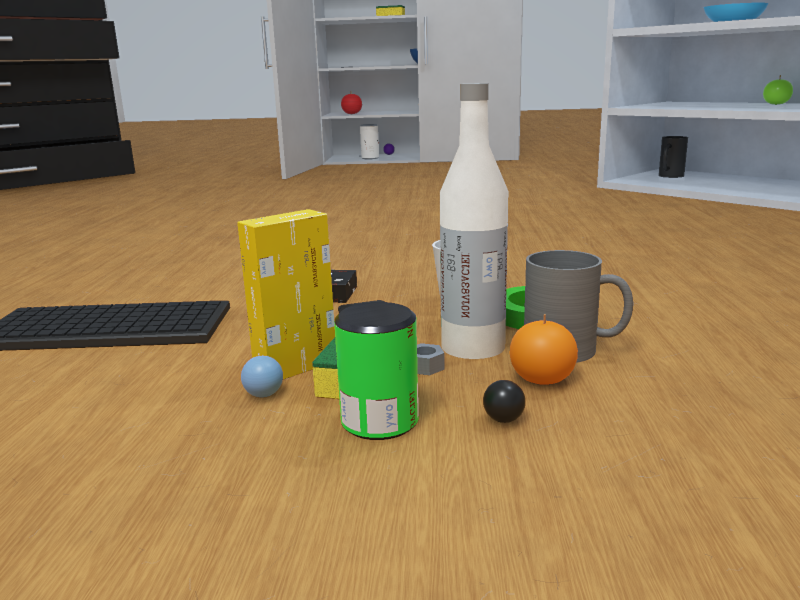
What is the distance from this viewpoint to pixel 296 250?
2.350 ft

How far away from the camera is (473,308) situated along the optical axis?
762mm

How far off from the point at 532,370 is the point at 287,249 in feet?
0.922

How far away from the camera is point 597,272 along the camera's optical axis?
0.742 metres

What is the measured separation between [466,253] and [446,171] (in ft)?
4.921

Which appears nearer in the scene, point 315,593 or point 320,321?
point 315,593

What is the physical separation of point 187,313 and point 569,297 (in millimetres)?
500

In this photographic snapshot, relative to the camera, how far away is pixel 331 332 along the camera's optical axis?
2.530 ft

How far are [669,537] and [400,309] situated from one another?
0.285 m

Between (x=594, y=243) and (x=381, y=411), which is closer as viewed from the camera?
(x=381, y=411)

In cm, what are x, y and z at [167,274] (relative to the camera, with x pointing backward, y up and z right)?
(-115.4, 4.3, -39.5)

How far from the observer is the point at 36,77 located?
214.0 cm

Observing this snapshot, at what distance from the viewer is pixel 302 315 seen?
74.0 cm

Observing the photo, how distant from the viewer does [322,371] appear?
68.7 centimetres

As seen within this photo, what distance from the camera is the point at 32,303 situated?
3.368 ft

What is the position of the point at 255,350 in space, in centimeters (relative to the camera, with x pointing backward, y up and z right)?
(-74.3, -5.5, -15.8)

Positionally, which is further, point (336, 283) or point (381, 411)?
point (336, 283)
